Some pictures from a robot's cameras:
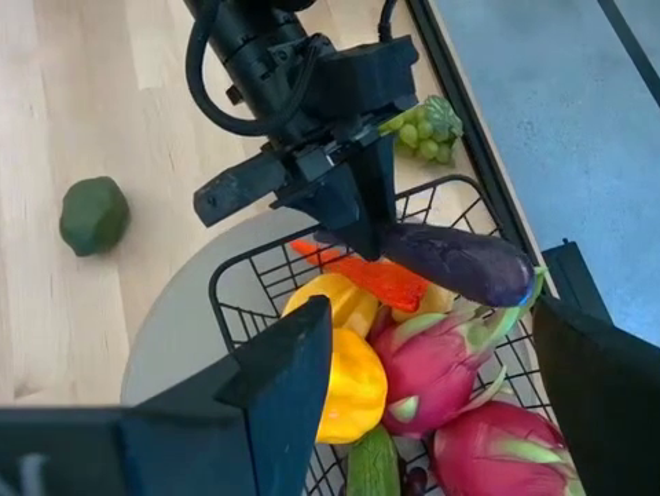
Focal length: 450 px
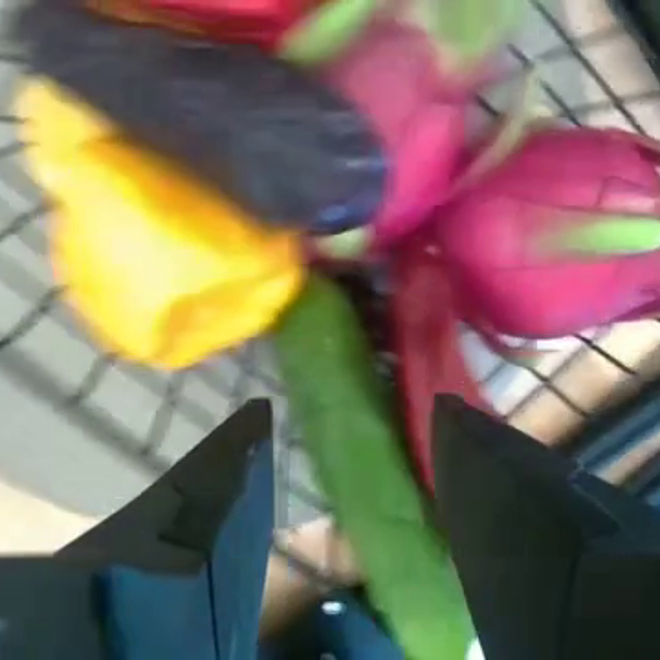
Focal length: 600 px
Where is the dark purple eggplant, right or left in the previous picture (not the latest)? right
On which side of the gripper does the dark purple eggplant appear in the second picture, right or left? left
